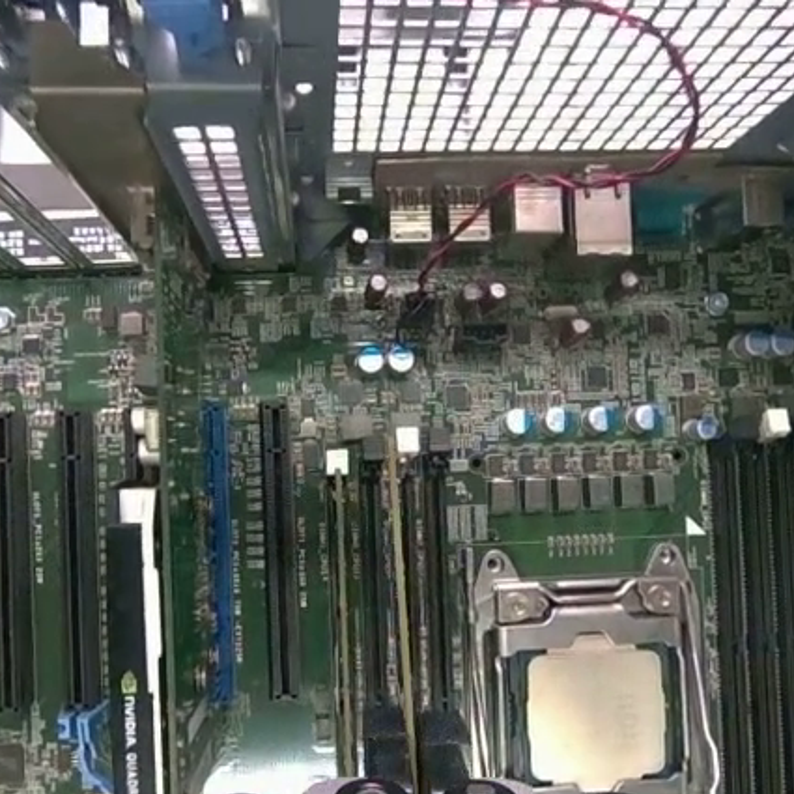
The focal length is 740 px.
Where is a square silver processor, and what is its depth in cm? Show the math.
Position in the image: (596, 716)
Edges: (527, 713), (666, 713)
Size in pixels = 666 - 527 = 139 px
Real size ≈ 4.4 cm
Depth = focal length * real size / size in pixels = 740 * 4.4 / 139 = 23.4 cm
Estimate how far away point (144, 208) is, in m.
0.166
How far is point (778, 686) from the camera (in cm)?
23.8
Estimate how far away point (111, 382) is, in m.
0.230
